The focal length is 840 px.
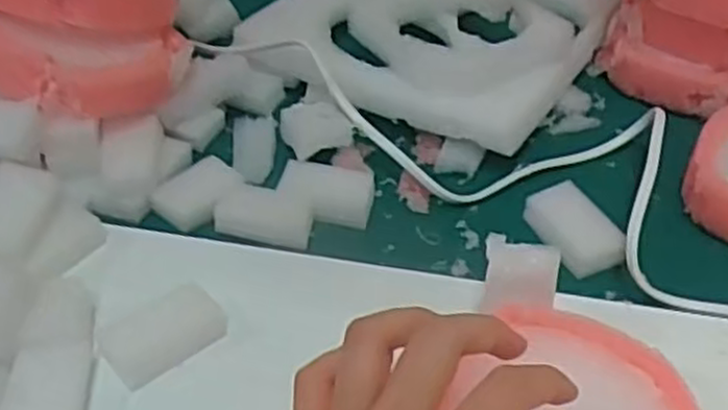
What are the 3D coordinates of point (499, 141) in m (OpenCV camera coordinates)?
(0.070, -0.033, 0.431)

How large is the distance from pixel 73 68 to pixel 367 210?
155 mm

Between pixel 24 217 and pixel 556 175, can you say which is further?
pixel 556 175

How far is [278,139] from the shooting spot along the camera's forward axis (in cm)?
45.4

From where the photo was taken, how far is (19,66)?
39.2cm

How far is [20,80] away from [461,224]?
22.1 cm

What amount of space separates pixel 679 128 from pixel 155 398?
32.3 centimetres

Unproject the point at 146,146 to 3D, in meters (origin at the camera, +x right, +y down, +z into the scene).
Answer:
(-0.109, -0.029, 0.423)

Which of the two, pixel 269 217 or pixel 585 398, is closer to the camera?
pixel 585 398

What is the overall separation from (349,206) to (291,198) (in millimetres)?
29

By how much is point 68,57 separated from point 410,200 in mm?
177

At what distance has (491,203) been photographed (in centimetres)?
42.6

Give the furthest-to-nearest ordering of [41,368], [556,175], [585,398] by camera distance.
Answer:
[556,175] → [41,368] → [585,398]

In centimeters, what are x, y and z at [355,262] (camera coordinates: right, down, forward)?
(-0.4, 2.7, 39.5)

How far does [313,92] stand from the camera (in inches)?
18.54

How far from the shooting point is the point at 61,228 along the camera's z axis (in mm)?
388

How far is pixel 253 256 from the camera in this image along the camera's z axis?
1.230 feet

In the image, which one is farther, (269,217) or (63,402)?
(269,217)

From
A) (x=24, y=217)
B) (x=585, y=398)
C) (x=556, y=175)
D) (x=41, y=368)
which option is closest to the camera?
(x=585, y=398)

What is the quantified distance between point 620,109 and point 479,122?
101 mm

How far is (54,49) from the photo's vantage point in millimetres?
393

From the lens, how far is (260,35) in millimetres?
493

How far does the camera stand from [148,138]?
0.43 metres
